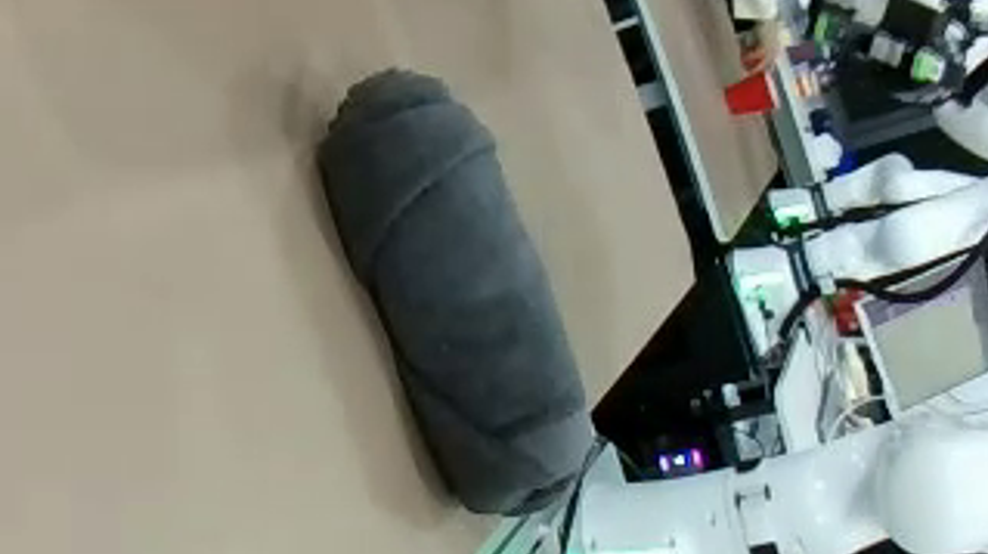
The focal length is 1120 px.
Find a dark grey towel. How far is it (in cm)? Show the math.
Location: (435, 239)
Opposite edges: (383, 321), (536, 260)
Size in the image = √((536 − 383)² + (321 − 260)²) = 165 px
Actual size ≈ 7.5 cm
Depth = focal length × actual size / size in the image = 1120 × 7.5 / 165 = 50.9 cm
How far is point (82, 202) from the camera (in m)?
0.36
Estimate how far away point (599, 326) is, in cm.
80.8
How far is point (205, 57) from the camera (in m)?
0.45
